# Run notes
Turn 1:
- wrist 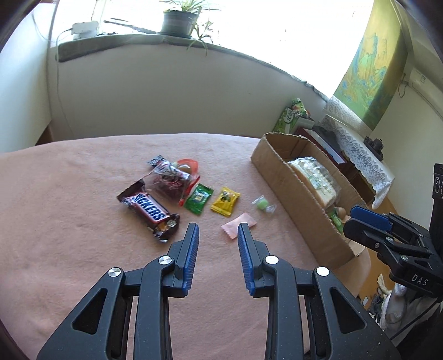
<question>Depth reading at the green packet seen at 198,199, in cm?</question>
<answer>About 22 centimeters</answer>
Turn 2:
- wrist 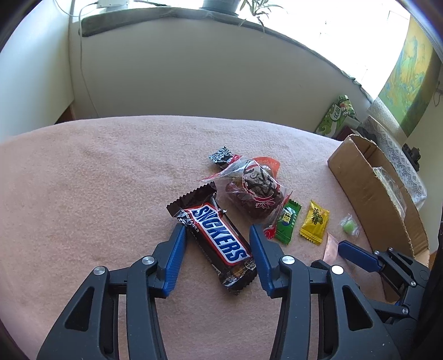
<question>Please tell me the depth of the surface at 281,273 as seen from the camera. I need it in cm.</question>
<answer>About 7 centimeters</answer>
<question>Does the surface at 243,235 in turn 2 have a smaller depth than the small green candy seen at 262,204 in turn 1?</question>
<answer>Yes</answer>
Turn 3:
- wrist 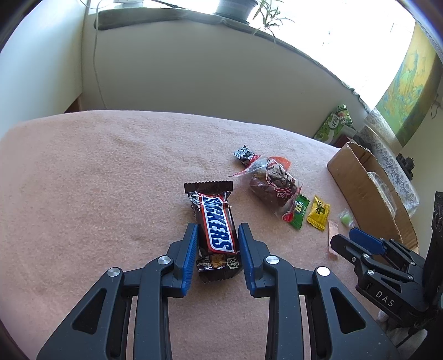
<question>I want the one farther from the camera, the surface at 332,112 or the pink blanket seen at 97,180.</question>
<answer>The surface at 332,112</answer>
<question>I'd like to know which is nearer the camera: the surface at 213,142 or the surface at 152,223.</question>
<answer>The surface at 152,223</answer>
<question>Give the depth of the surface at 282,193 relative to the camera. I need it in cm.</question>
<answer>About 15 centimeters</answer>
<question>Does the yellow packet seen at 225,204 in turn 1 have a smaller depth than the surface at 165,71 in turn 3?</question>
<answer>Yes</answer>
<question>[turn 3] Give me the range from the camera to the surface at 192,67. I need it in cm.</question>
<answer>About 47 centimeters</answer>
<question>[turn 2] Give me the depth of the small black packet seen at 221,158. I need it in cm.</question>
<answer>About 17 centimeters</answer>
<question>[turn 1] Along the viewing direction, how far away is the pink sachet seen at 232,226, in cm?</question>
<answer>About 21 centimeters</answer>
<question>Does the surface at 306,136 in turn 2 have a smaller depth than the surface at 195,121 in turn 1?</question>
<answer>Yes</answer>
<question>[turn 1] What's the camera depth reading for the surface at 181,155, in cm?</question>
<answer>About 28 centimeters</answer>
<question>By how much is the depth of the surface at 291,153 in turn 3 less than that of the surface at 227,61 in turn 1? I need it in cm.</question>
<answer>32 centimeters</answer>
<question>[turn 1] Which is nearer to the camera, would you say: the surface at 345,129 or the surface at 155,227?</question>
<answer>The surface at 155,227</answer>
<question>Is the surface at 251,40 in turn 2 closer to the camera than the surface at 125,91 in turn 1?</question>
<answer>Yes</answer>
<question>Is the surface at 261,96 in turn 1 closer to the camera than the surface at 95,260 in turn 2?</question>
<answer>No</answer>
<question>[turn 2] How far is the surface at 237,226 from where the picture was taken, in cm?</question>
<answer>About 14 centimeters</answer>
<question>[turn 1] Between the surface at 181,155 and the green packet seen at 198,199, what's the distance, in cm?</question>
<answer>About 10 centimeters</answer>
